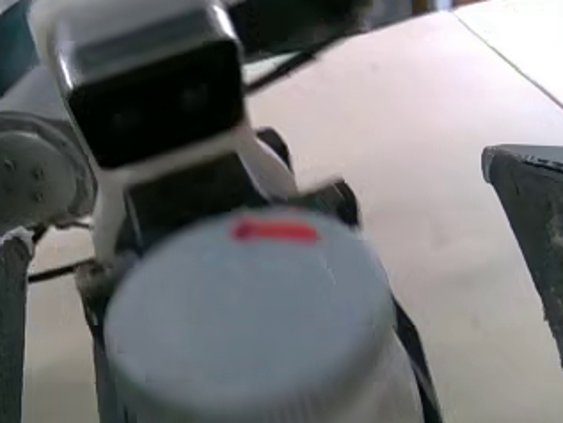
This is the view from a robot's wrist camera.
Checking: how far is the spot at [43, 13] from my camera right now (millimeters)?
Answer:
Looks like 174 mm.
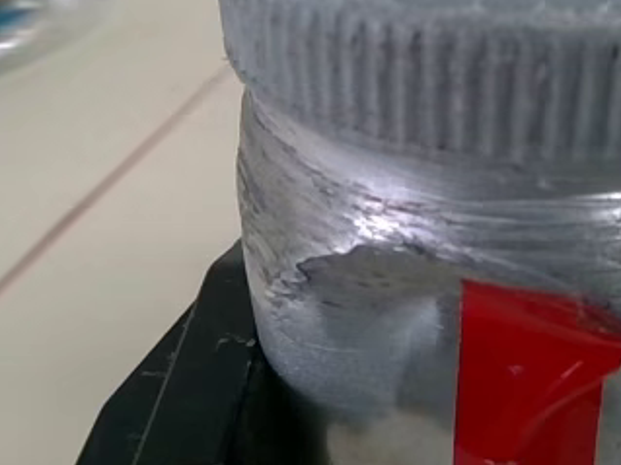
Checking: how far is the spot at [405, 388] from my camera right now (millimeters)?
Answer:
Looks like 59 mm.
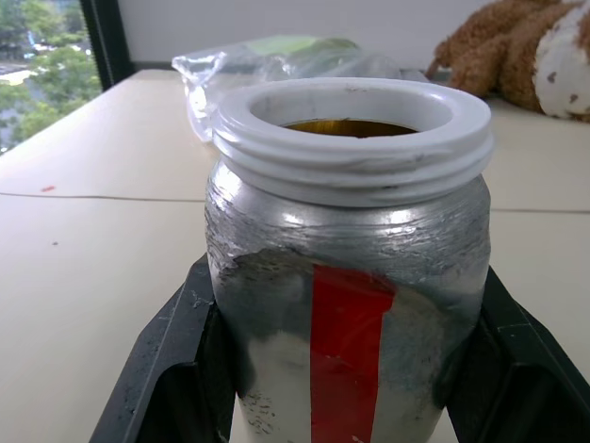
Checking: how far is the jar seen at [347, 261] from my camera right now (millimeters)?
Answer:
Looks like 54 mm.
